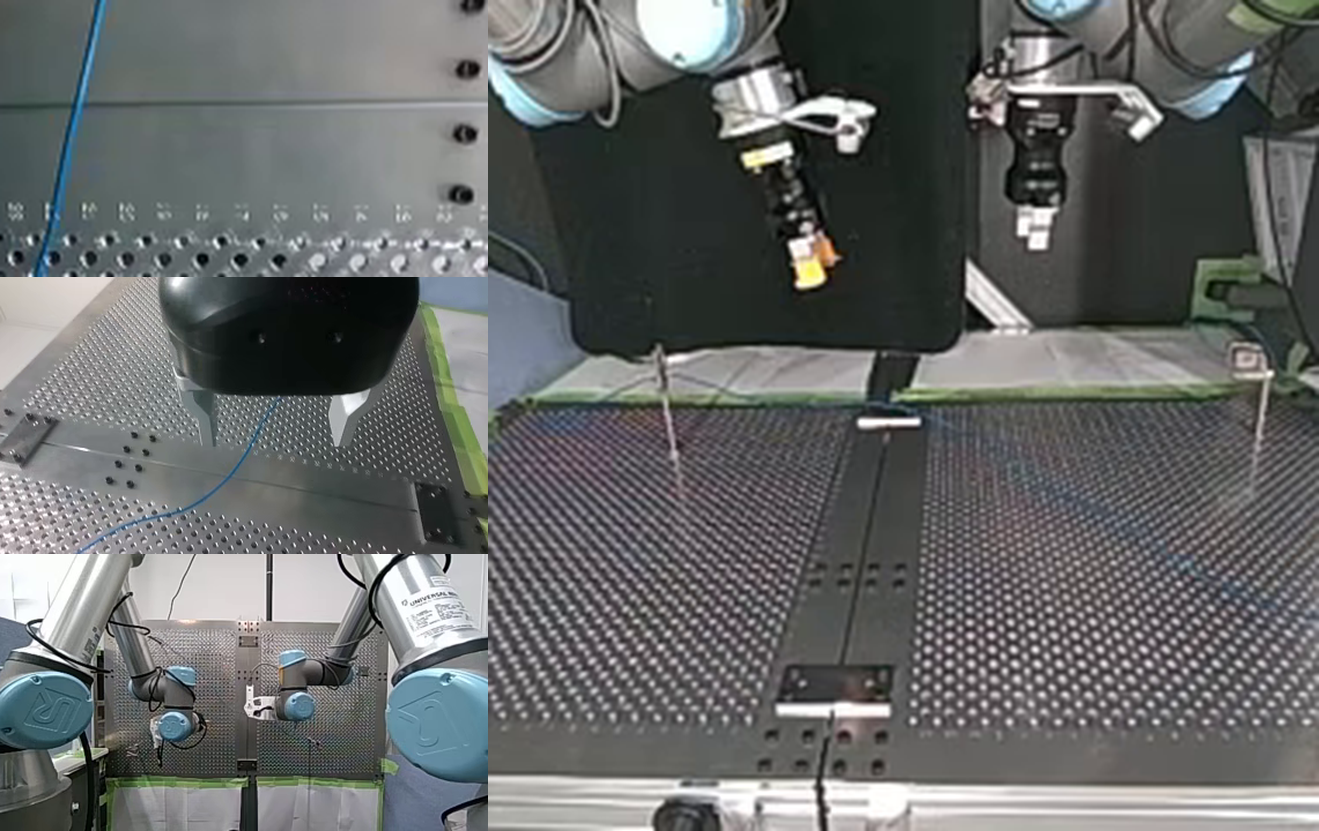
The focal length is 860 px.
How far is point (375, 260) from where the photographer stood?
1.476 ft

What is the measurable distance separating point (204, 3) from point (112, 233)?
0.125m

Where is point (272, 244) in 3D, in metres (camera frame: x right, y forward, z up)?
(0.015, 0.449, -0.055)

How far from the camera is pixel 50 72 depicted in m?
0.441

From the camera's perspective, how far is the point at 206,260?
45.2cm

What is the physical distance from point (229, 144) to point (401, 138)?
0.084 meters

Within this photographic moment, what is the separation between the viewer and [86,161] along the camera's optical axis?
1.457ft

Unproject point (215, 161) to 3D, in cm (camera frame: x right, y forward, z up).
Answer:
(-1.4, 44.5, -1.2)

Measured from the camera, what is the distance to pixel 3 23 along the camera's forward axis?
1.438 ft

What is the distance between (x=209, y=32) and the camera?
44.1cm

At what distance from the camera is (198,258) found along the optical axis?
1.485 ft

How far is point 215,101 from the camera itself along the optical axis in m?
0.443

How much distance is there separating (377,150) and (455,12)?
2.88 inches

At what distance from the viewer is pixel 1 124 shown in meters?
0.442

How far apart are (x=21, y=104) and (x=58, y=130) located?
0.078 ft

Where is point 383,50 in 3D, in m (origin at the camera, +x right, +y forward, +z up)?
(0.067, 0.443, 0.042)

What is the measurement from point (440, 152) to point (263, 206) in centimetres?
9.0

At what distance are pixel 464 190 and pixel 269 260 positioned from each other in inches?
3.94
